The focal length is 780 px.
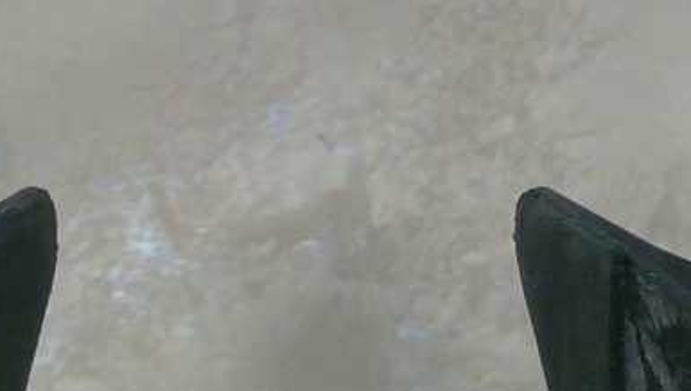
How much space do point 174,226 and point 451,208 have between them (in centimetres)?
8.1

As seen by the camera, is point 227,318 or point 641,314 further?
point 227,318

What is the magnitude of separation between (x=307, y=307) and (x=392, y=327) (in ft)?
0.078

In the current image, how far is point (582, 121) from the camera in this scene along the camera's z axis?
247 mm

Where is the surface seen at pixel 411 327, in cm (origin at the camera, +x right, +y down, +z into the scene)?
(1.8, 3.6, 22.1)

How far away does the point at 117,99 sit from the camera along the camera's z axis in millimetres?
236

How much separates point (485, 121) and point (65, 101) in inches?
5.13

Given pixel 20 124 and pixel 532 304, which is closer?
pixel 532 304

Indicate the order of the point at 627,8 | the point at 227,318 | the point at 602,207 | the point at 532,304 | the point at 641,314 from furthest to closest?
the point at 627,8
the point at 602,207
the point at 227,318
the point at 532,304
the point at 641,314

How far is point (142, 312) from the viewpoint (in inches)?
8.49

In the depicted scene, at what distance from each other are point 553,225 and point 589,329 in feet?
0.068

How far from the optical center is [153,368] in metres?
0.211

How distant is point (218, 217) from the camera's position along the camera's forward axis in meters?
0.226

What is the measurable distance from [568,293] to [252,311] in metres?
0.111

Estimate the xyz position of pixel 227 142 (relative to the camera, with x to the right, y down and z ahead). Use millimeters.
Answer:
(-36, -16, 234)

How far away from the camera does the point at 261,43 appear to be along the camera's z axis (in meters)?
0.247

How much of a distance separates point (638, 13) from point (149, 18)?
16.2 cm

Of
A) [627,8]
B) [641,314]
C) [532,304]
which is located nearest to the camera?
[641,314]

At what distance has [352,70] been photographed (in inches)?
9.68

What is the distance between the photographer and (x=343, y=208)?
230 millimetres

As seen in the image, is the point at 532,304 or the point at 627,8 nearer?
the point at 532,304

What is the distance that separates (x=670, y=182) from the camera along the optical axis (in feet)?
0.796

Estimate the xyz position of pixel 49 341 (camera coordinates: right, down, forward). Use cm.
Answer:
(-8.1, 4.0, 21.1)
